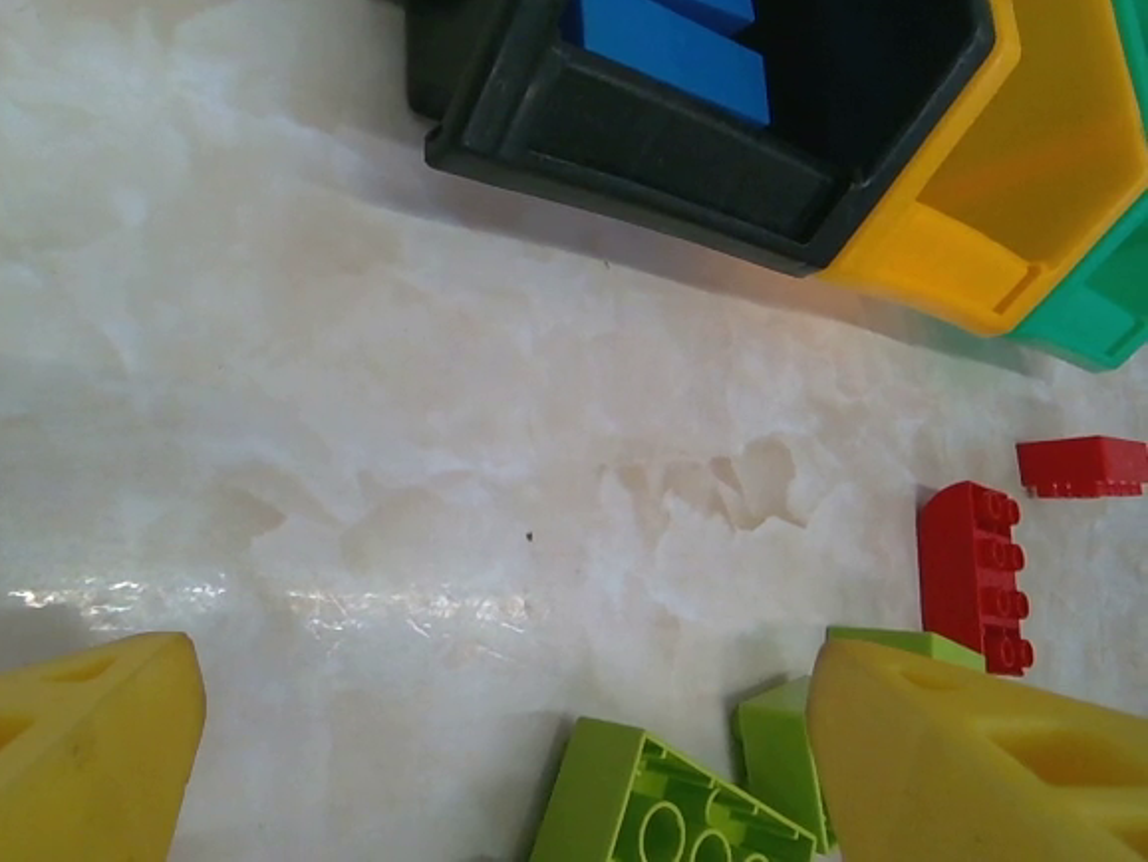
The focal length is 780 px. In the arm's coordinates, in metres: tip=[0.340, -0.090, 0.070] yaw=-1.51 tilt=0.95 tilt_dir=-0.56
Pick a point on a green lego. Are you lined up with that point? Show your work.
Green lego: at (628, 801)
Where the gripper would land if lowered straight down: (301, 654)
Gap right in the image ≈ 0.063 m
Gap up in the image ≈ -0.029 m
Image right, in the arm's axes = (cos(yaw), sin(yaw)) = (cos(-1.51), sin(-1.51)) = (0.061, -0.998)
Image up, in the arm's axes = (-sin(yaw), cos(yaw)) = (0.998, 0.061)
Move = gap right * image right + gap up * image up = 0.063 * (0.061, -0.998) + (-0.029) * (0.998, 0.061) = (-0.025, -0.065) m
New position = tip + move = (0.340, -0.090) + (-0.025, -0.065) = (0.315, -0.155) m
Distance to move = sqrt((-0.025)^2 + (-0.065)^2) = 0.070 m
Lined up (within 0.02 m)? 0.070 >= 0.02, so no
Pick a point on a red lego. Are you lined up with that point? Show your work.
Red lego: at (970, 555)
Where the gripper would land if lowered straight down: (301, 654)
Gap right in the image ≈ 0.228 m
Gap up in the image ≈ 0.025 m
Image right, in the arm's axes = (cos(yaw), sin(yaw)) = (cos(-1.51), sin(-1.51)) = (0.061, -0.998)
Image up, in the arm's axes = (-sin(yaw), cos(yaw)) = (0.998, 0.061)
Move = gap right * image right + gap up * image up = 0.228 * (0.061, -0.998) + 0.025 * (0.998, 0.061) = (0.039, -0.226) m
New position = tip + move = (0.340, -0.090) + (0.039, -0.226) = (0.379, -0.316) m
Distance to move = sqrt(0.039^2 + (-0.226)^2) = 0.229 m
Lined up (within 0.02 m)? 0.229 >= 0.02, so no
